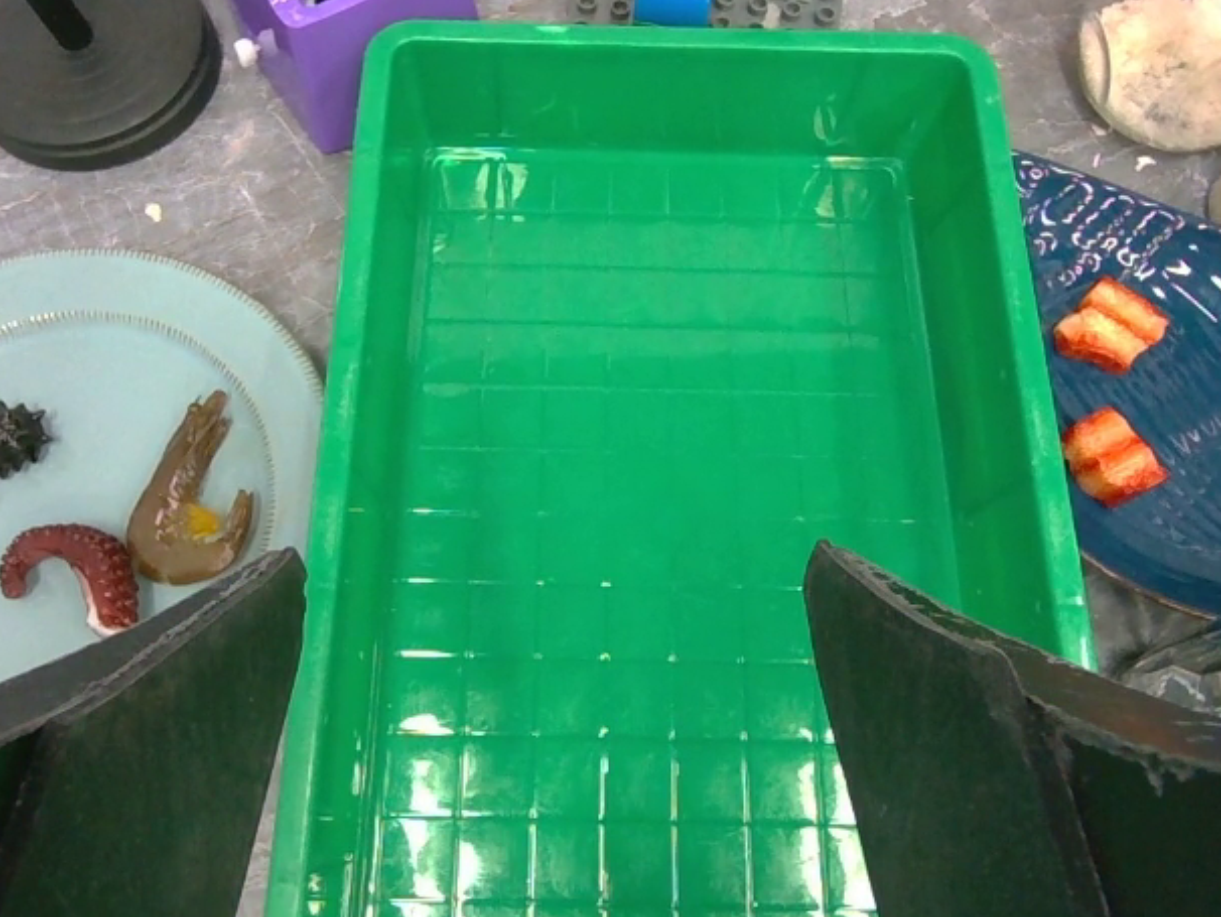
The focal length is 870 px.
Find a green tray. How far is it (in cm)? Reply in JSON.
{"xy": [688, 367], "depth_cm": 35.8}
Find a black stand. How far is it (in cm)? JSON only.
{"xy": [93, 51], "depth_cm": 38.8}
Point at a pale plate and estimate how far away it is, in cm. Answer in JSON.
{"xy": [99, 337], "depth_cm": 35.2}
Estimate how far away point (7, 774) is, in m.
0.068
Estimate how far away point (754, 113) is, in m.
0.367
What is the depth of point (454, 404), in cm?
35.2
